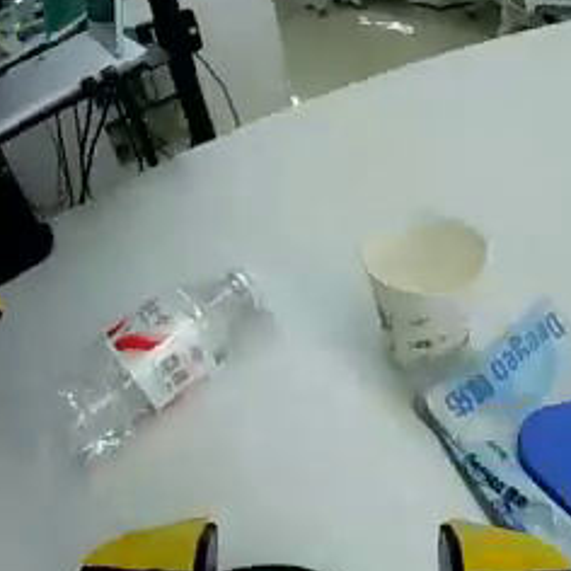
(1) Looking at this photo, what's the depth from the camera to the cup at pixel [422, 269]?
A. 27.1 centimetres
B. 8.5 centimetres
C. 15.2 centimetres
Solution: A.
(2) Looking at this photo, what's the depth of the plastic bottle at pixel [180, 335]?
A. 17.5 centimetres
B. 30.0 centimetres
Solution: B.
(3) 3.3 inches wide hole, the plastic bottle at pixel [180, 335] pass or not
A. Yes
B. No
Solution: A.
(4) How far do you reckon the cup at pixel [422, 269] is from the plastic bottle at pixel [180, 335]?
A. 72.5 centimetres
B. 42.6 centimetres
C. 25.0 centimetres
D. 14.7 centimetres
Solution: D.
